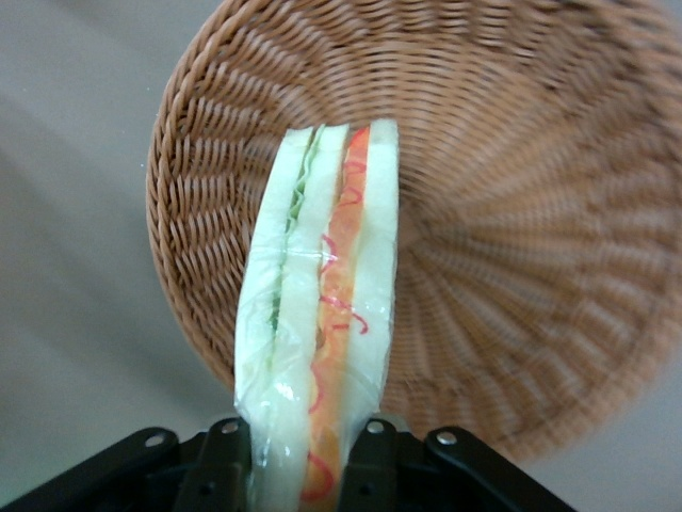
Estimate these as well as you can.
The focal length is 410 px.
Q: Of the sandwich at pixel (x=320, y=309) and the surface at (x=206, y=75), which sits deeper in the scene?
A: the surface at (x=206, y=75)
Q: How far does the surface at (x=410, y=113) sit from the surface at (x=255, y=381)? No need to be exact. Write numbers in words.
A: eighteen centimetres
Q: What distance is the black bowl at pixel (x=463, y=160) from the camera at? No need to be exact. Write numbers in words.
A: black bowl not visible
